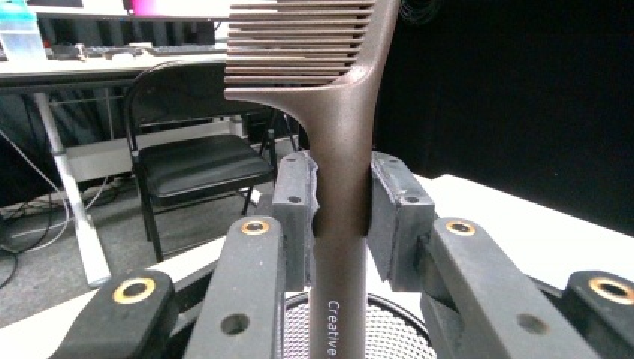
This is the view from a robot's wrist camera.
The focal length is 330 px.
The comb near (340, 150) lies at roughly 9.5 centimeters from the camera.
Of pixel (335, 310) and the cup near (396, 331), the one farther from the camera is the cup near (396, 331).
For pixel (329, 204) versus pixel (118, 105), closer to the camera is pixel (329, 204).
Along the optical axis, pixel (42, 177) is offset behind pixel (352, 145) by 135.5 centimeters.
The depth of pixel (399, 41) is 131.2 centimeters.
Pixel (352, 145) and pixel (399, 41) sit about 137.5 centimeters from each other.
